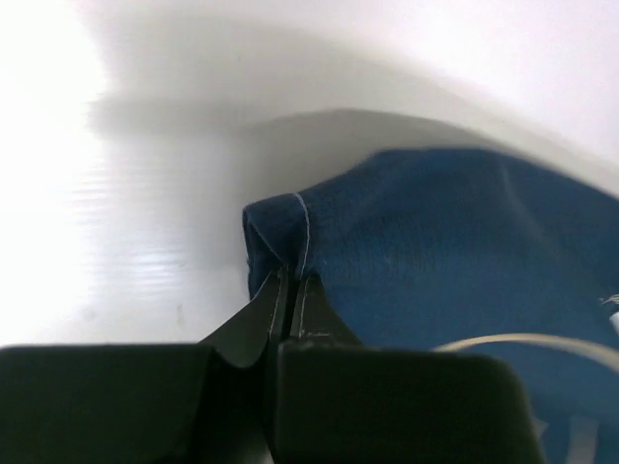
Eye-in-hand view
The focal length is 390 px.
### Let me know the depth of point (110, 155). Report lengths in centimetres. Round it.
About 17 centimetres from the camera.

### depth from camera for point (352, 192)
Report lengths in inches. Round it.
Looks like 8 inches.

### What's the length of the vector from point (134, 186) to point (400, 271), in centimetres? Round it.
Around 14 centimetres.

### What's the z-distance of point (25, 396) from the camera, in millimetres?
It's about 32 millimetres away.

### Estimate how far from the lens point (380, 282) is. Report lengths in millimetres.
212 millimetres from the camera.

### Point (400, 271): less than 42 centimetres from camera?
yes

